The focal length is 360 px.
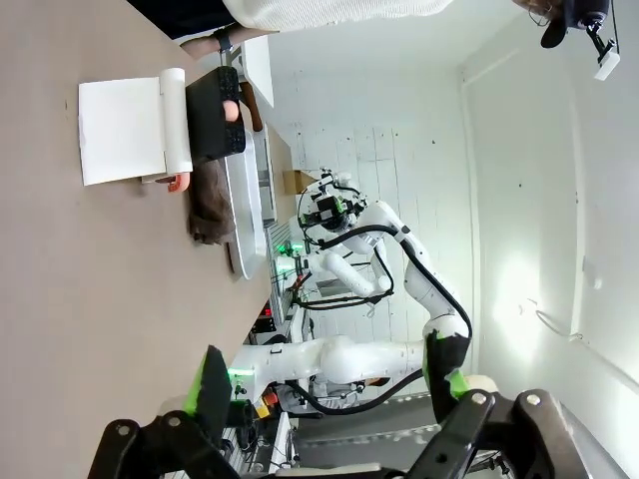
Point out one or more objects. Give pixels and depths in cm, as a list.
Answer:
- table (59,298): 24.2 cm
- cloth (210,204): 55.1 cm

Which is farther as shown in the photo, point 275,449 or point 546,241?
point 546,241

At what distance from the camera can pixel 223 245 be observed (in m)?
0.72

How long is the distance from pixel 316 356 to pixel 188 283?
609 mm

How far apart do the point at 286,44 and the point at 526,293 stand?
11.466 feet

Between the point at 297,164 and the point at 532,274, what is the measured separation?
2.75 meters

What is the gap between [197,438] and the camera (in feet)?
0.29

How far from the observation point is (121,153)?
0.30 m

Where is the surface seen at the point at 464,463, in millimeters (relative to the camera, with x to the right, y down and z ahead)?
(34, 50, 74)

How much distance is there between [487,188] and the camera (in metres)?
3.56

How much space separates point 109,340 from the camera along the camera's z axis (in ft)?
1.01

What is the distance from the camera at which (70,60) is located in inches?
9.62

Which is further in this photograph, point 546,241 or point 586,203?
point 546,241

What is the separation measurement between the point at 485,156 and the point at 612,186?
191.9 cm

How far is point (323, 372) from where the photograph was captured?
1.01 m

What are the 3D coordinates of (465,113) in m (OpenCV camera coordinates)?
(1.629, -1.688, 3.771)

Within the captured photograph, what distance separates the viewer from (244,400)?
92.1cm

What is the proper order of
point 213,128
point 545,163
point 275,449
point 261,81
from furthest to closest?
1. point 545,163
2. point 261,81
3. point 275,449
4. point 213,128
